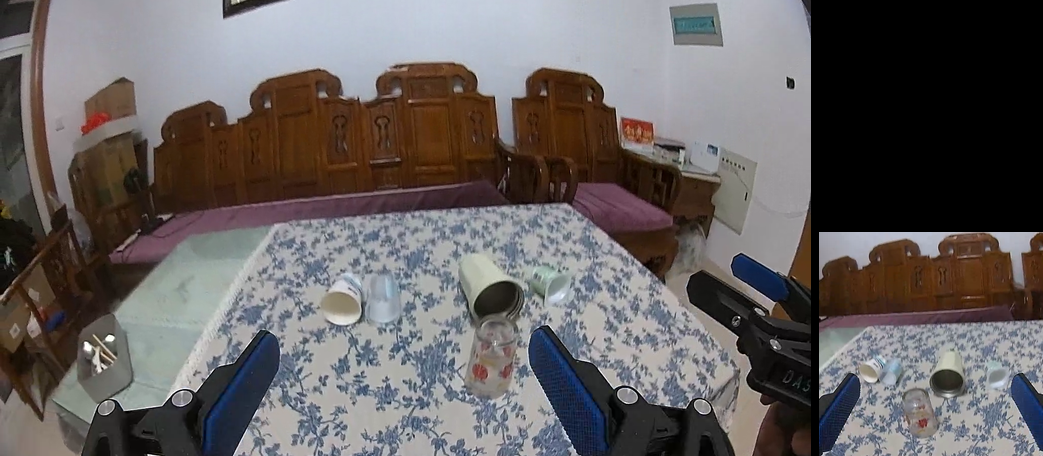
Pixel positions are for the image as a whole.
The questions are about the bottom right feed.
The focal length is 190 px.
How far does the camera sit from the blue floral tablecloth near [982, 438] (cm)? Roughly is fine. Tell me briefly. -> 35 centimeters.
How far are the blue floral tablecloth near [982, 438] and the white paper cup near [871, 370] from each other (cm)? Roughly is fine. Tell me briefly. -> Roughly 38 centimeters.
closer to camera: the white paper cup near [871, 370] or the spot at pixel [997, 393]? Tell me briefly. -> The spot at pixel [997, 393] is in front.
